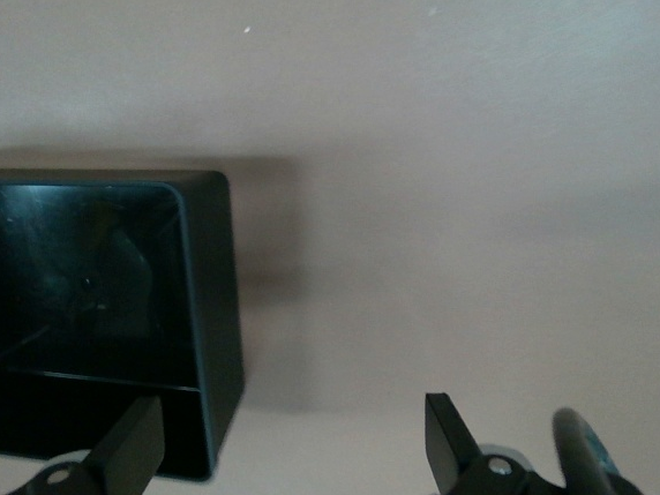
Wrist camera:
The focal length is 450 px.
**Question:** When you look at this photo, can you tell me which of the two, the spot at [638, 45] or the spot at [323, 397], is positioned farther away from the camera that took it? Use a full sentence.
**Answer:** Between the spot at [638, 45] and the spot at [323, 397], the greater distance from the camera belongs to the spot at [323, 397].

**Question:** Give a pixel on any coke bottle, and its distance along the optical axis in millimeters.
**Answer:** The camera can't see the coke bottle from here.

